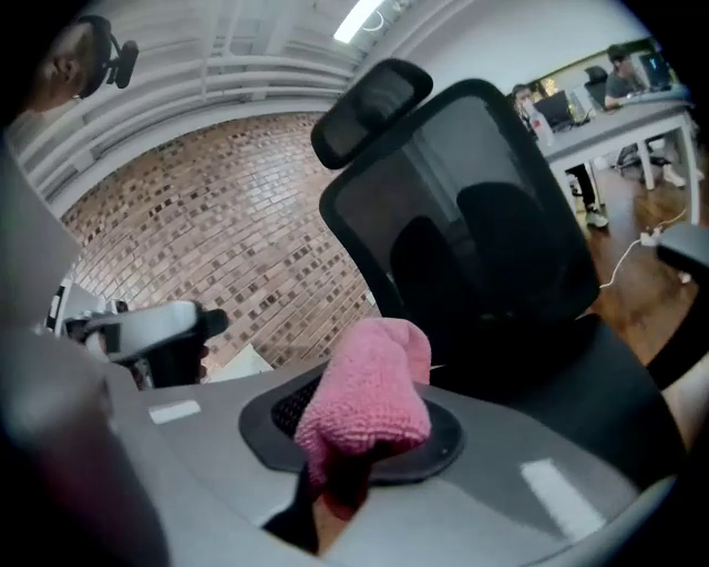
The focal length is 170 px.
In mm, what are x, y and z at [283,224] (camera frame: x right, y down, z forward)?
(-484, -344, 1011)

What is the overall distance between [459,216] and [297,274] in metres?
0.935

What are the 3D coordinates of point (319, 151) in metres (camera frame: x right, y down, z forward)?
(-0.103, -0.344, 0.387)

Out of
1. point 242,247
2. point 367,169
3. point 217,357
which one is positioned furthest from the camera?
point 242,247

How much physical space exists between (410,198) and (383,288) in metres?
0.203

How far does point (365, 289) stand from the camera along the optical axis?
127.3 cm

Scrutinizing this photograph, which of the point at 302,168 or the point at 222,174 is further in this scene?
the point at 302,168

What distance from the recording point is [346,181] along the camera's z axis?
1.321 feet

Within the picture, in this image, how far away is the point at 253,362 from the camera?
0.753 m

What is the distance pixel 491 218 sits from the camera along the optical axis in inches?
9.21

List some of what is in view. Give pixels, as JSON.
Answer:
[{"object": "pink cloth", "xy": [367, 402]}]

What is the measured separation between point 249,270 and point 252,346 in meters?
0.420

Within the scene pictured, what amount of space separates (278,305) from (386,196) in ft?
2.763

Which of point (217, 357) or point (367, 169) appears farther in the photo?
point (217, 357)

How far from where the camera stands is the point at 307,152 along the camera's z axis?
3.996 feet

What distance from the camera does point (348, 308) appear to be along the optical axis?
1.162 metres

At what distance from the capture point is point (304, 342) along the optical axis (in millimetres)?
949

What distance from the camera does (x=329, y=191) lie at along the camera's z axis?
0.430 m
